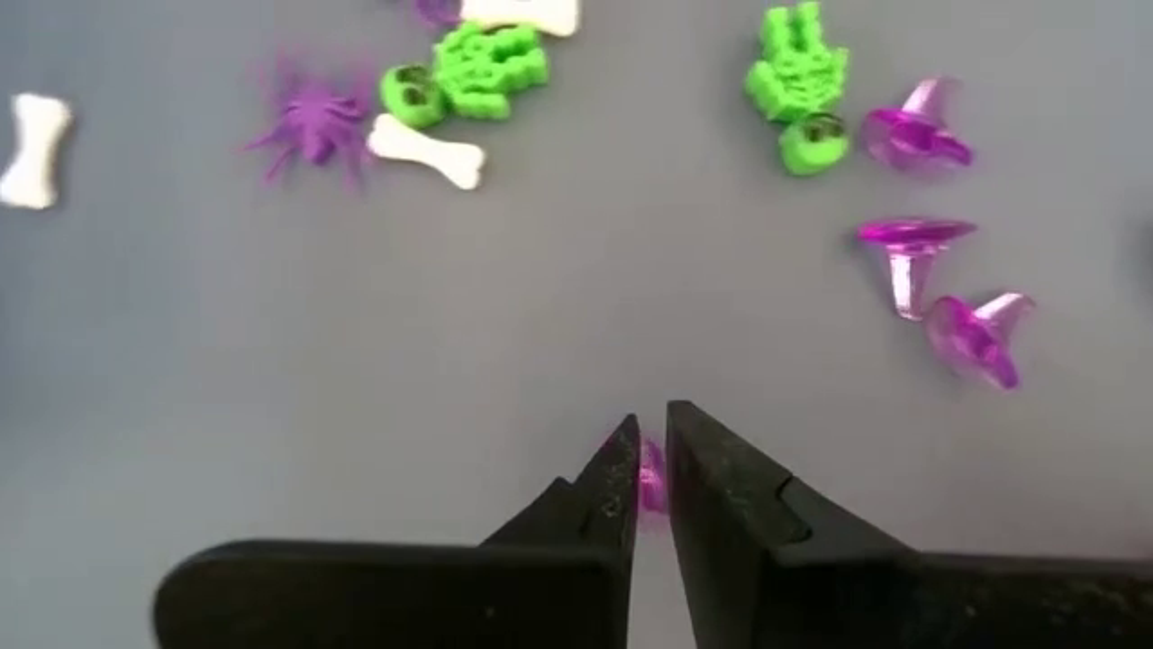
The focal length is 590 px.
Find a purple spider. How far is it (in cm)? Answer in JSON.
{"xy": [317, 128], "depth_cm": 12.7}
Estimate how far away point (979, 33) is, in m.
0.129
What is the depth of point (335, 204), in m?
0.131
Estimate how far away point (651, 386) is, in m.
0.130
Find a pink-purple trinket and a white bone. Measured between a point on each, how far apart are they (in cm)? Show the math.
Pink-purple trinket: pixel (910, 143), depth ≈ 12.5 cm
White bone: pixel (42, 114), depth ≈ 12.7 cm
Difference across the image ≈ 19.0 cm
Depth difference = 12.7 - 12.5 = 0.2 cm
Distance = √(difference across the image² + depth difference²) = √(19.0² + 0.2²) = 19.0 cm
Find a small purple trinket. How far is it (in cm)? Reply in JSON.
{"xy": [966, 330], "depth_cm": 12.4}
